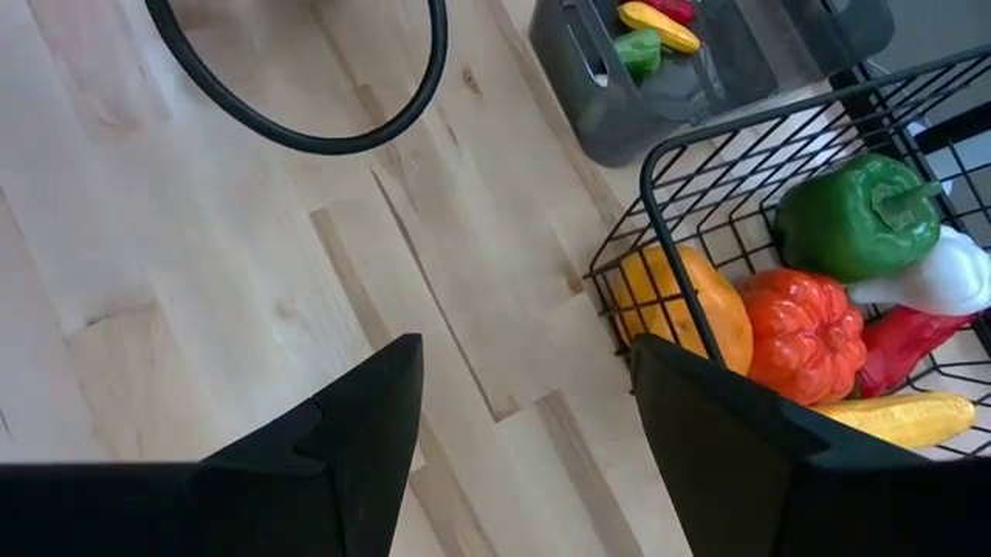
Would a gripper entering from the left border of the photo reach the red pepper near (909, 331) sooner than one entering from the right border?
A) no B) yes
A)
Sweeping right in the camera image, does the gripper travel toward or away from the red pepper near (909, 331)?
A) toward B) away from
A)
Would the horizontal pixel coordinate of the centre be smaller than that of the green pepper near (858, 217)?
A) no B) yes
B)
